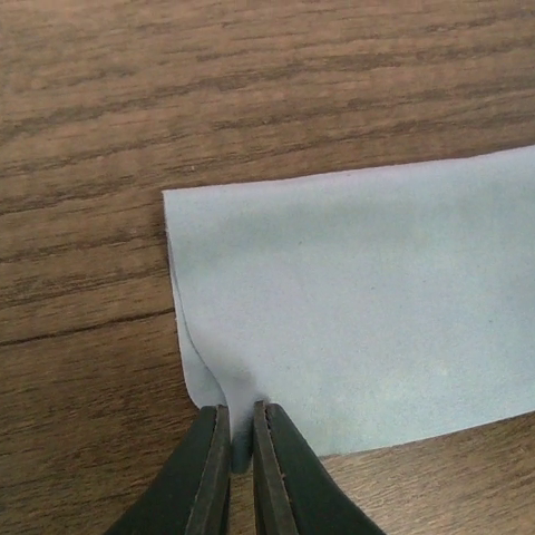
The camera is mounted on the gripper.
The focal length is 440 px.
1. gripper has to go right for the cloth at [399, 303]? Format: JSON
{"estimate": true}
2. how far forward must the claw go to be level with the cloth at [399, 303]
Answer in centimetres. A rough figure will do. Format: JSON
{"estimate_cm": 3}
